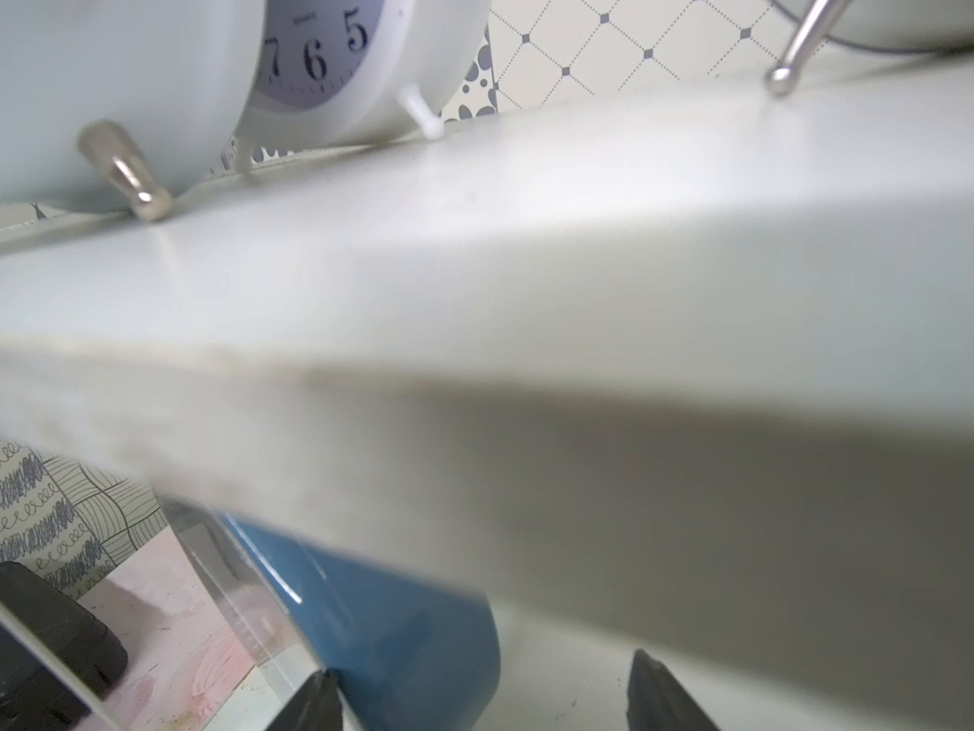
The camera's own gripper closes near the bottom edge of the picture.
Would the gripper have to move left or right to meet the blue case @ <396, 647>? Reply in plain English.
Left, no doubt.

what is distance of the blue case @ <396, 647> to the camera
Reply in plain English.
3.9 in or so.

